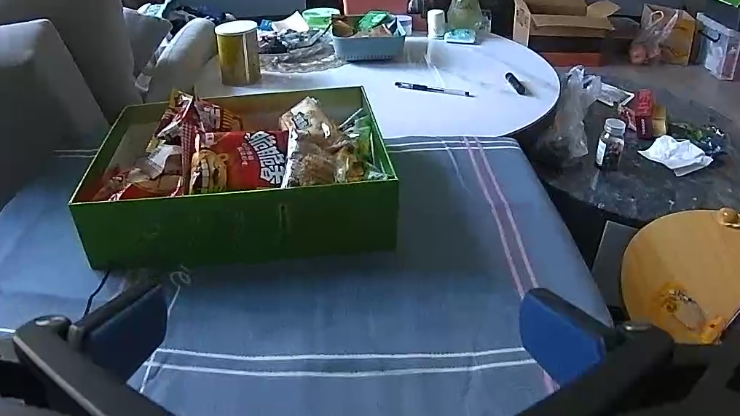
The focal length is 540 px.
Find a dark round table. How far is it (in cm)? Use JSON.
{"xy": [635, 192], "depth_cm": 76.7}
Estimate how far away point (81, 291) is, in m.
0.374
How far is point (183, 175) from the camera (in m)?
0.410
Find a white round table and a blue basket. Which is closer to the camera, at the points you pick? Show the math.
White round table: at (454, 99), depth: about 89.4 cm
Blue basket: at (371, 45), depth: about 104.2 cm
Compare the depths: 89.4 < 104.2
Answer: white round table
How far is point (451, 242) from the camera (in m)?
0.418
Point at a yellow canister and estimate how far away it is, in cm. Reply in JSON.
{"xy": [237, 52], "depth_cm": 95.3}
